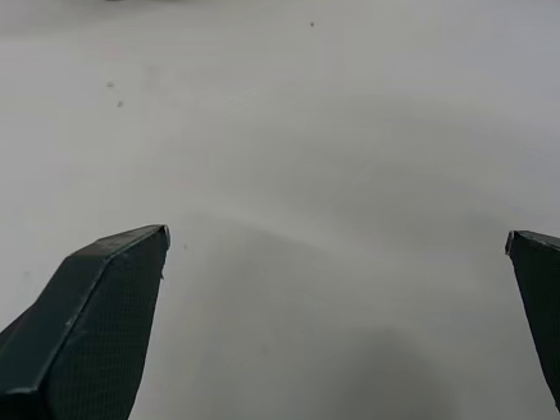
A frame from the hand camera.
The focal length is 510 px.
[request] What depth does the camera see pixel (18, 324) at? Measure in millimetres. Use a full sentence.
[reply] The distance between the lens and pixel (18, 324) is 64 millimetres.
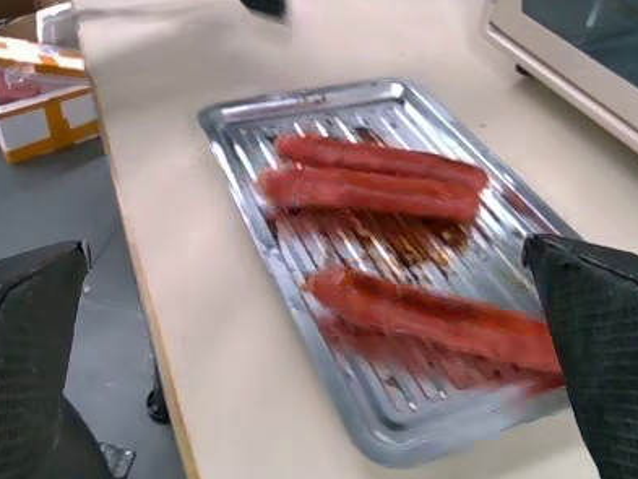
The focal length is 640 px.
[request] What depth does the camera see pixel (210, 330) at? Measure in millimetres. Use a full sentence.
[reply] The distance between the lens and pixel (210, 330) is 263 millimetres.
